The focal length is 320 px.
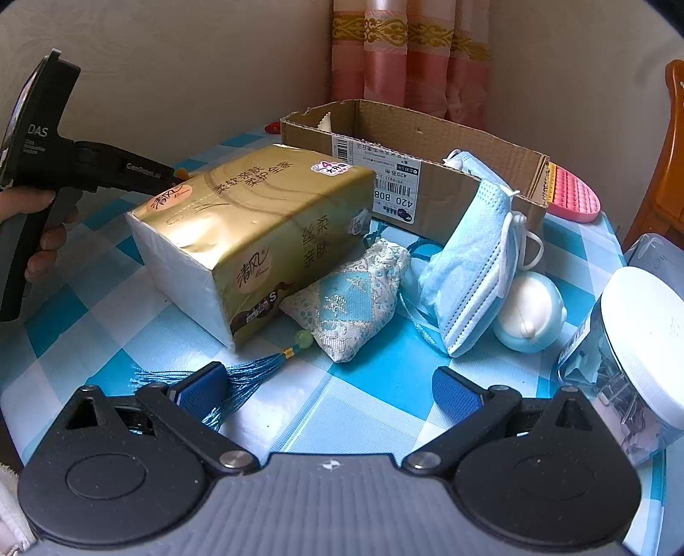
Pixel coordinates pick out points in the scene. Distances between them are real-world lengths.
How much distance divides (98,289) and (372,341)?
8.00 inches

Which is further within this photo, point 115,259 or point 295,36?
point 295,36

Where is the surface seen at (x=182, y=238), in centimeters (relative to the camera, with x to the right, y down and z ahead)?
(-7.2, -2.7, 13.7)

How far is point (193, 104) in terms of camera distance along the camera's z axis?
0.34 meters

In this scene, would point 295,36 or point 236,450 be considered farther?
point 295,36

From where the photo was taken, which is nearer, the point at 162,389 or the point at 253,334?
the point at 162,389

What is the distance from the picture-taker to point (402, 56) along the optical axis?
41.2 cm

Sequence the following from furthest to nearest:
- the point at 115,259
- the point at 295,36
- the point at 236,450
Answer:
the point at 295,36, the point at 115,259, the point at 236,450

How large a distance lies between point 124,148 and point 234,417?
1.108ft

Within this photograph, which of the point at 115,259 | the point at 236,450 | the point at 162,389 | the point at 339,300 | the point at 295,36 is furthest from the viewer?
the point at 295,36

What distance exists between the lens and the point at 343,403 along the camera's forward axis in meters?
0.14

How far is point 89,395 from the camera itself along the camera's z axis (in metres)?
0.07

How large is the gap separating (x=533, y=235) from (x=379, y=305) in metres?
0.09

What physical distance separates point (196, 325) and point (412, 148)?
0.934 feet

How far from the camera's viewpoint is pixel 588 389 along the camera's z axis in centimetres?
11.9

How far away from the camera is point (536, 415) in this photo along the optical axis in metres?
0.07

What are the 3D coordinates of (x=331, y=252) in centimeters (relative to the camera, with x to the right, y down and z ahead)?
(-0.2, -2.6, 19.6)

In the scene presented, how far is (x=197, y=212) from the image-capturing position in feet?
0.49

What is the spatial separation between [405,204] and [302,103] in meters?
0.45

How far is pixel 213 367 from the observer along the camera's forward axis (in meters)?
0.12

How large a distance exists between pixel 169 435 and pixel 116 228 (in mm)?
274

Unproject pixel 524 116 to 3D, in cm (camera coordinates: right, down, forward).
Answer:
(61.1, -57.2, 77.5)

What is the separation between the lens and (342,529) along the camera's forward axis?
0.04 meters
